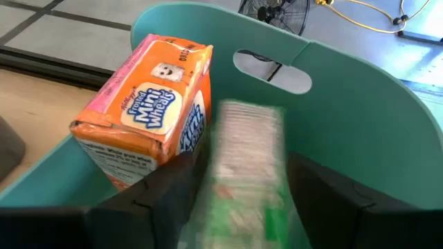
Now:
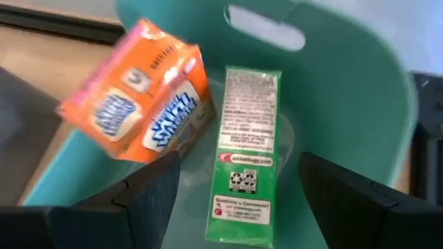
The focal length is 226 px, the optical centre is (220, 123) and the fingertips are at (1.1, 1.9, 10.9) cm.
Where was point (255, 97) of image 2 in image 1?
[258, 129]
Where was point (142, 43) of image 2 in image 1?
[162, 44]
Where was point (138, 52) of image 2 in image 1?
[159, 51]
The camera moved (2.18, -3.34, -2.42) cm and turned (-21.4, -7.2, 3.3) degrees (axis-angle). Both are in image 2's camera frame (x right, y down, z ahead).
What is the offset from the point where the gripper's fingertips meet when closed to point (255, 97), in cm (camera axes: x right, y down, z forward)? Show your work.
In image 1: (258, 129)
Lens distortion: small
Without the rotation = (258, 129) rotated by (21.4, 7.2, -3.3) degrees = (290, 37)
Parallax in y = 37 - 97 = -60 px
Pixels from centre = 37 - 123 = -86 px
Depth = (focal length × move down - pixels from centre × move ahead) / parallax = (226 × (-3.34) - (-86) × (-2.42)) / (-60) = (-754.84 - 208.12) / (-60) = -962.96 / (-60) = 16.0 cm
Right of the camera = (x - centre x) × depth / focal length = (255 - 220) × 16.0 / 226 = 2.5 cm
Down from the camera = (y - centre y) × depth / focal length = (97 - 123) × 16.0 / 226 = -1.8 cm
Offset = (right, down, depth) - fingertips = (2.5, -1.8, 16.0) - (1.1, 1.9, 10.9) = (1.4, -3.7, 5.1) cm
If I closed now, would that point be between the fingertips? no
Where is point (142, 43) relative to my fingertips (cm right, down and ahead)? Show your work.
In image 1: (162, 44)
Lens distortion: small
Without the rotation = (162, 44) rotated by (21.4, 7.2, -3.3) degrees = (174, -63)
Parallax in y = -63 - 43 = -106 px
Pixels from centre = -63 - 123 = -186 px
Depth = (focal length × move down - pixels from centre × move ahead) / parallax = (226 × (-3.34) - (-186) × (-2.42)) / (-106) = (-754.84 - 450.12) / (-106) = -1204.96 / (-106) = 11.4 cm
Right of the camera = (x - centre x) × depth / focal length = (142 - 220) × 11.4 / 226 = -3.9 cm
Down from the camera = (y - centre y) × depth / focal length = (43 - 123) × 11.4 / 226 = -4.0 cm
Offset = (right, down, depth) - fingertips = (-3.9, -4.0, 11.4) - (1.1, 1.9, 10.9) = (-5.0, -5.9, 0.5) cm
If I closed now, would that point be between the fingertips? no
